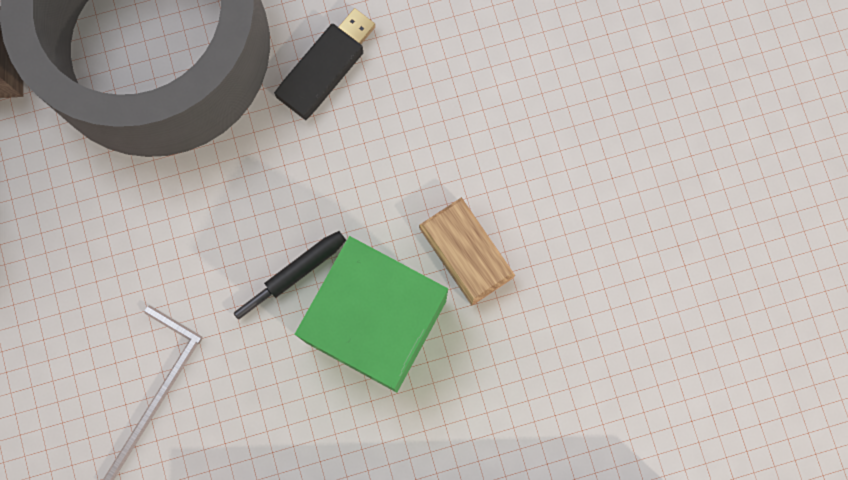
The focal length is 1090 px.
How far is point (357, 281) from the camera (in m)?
0.422
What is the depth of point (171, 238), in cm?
47.0
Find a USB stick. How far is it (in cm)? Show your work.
Location: (325, 64)
Opposite edges: (289, 107), (365, 16)
Span in pixels = √((365 − 289)² + (107 − 16)²) = 119 px
Real span ≈ 5.4 cm
Depth = focal length × real span / span in pixels = 1090 × 5.4 / 119 = 49.5 cm
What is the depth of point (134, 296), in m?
0.466
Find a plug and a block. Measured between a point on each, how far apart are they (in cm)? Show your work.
Plug: pixel (295, 271), depth ≈ 45.9 cm
Block: pixel (372, 314), depth ≈ 42.0 cm
Gap in the image plane ≈ 3.8 cm
Depth gap = 45.9 − 42.0 = 3.9 cm
Straight-line distance = √(gap in the image plane² + depth gap²) = √(3.8² + 3.9²) = 5.4 cm
